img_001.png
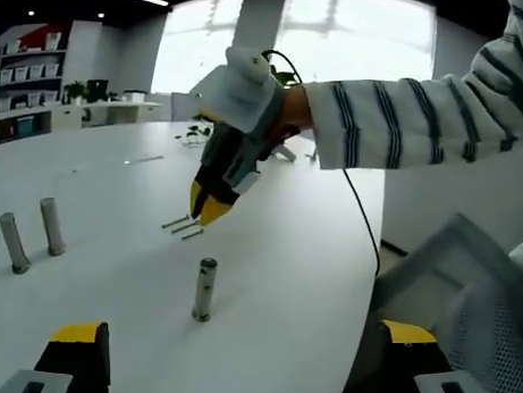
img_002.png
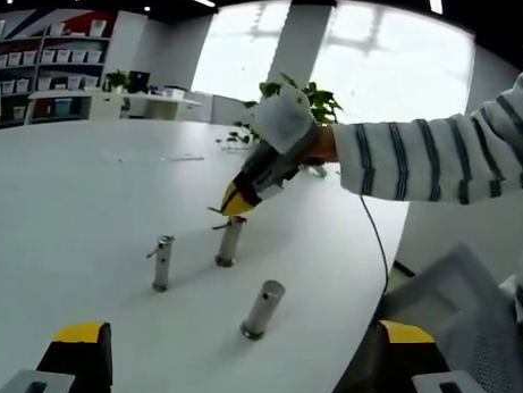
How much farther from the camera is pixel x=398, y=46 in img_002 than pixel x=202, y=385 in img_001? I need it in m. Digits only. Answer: 1.793
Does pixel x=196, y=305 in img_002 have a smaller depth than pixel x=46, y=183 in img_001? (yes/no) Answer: yes
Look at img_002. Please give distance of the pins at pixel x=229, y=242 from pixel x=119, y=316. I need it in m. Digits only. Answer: 0.152
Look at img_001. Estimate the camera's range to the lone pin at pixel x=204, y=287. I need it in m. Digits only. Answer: 0.174
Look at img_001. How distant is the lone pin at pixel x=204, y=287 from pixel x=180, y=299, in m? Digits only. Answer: 0.053
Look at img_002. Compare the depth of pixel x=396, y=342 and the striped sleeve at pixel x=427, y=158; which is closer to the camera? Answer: pixel x=396, y=342
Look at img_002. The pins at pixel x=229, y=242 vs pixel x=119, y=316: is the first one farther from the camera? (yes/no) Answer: yes
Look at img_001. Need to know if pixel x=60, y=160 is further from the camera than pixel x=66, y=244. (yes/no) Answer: yes
